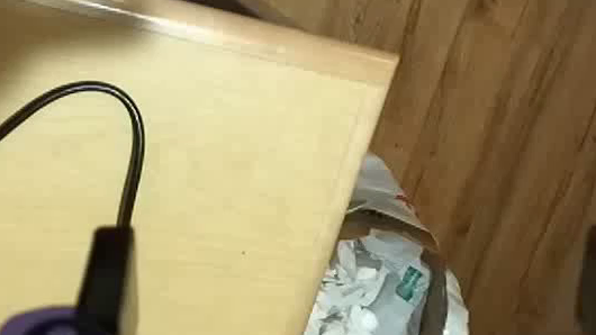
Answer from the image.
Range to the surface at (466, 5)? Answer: 153.0 cm.
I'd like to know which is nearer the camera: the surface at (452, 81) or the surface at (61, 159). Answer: The surface at (61, 159).
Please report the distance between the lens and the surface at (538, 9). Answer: 157.4 cm.
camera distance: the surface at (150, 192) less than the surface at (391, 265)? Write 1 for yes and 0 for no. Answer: 1
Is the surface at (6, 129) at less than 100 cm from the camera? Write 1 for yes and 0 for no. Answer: 1
